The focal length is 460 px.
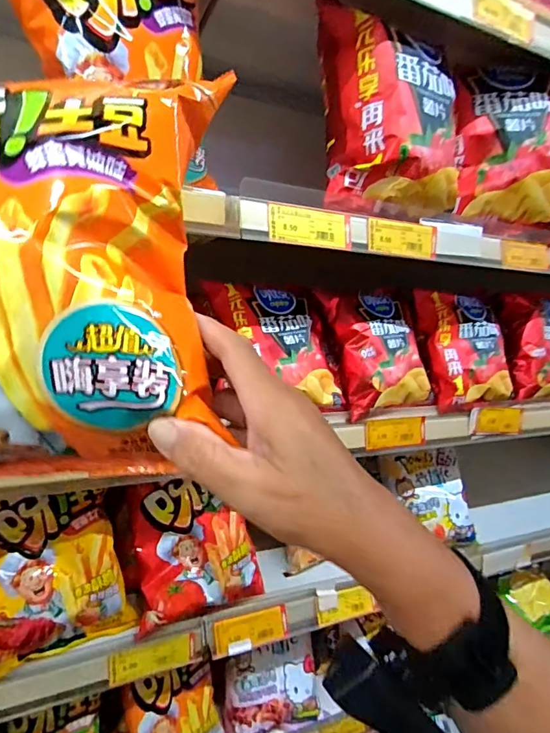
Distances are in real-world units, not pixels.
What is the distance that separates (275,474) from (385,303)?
477mm

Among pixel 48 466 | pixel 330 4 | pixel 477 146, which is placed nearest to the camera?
pixel 48 466

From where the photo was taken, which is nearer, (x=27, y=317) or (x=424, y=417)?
(x=27, y=317)

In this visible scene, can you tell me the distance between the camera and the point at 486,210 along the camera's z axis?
62.6 centimetres

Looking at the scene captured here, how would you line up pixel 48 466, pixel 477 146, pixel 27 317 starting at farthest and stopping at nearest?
pixel 477 146 > pixel 48 466 > pixel 27 317

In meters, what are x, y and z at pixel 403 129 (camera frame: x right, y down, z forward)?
(0.139, -0.255, 0.495)

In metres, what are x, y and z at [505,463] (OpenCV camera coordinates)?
(0.696, 0.294, 1.387)

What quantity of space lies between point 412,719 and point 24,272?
0.967 feet

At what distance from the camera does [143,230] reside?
24.7cm

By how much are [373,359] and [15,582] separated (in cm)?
48.3

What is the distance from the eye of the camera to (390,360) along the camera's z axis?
2.012 feet

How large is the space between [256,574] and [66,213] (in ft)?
1.69

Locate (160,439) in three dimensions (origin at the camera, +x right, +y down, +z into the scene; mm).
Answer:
(-59, 38, 236)

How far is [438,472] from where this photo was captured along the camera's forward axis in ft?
2.48

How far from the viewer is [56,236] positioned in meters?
0.22

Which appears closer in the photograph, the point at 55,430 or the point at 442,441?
the point at 55,430

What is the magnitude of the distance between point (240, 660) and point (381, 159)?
2.289 ft

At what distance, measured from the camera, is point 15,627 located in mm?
476

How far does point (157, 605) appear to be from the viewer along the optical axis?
53.4 cm

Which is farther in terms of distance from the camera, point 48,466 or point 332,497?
point 48,466

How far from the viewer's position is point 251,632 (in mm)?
579

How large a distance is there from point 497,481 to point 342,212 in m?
1.19

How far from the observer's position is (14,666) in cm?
48.0
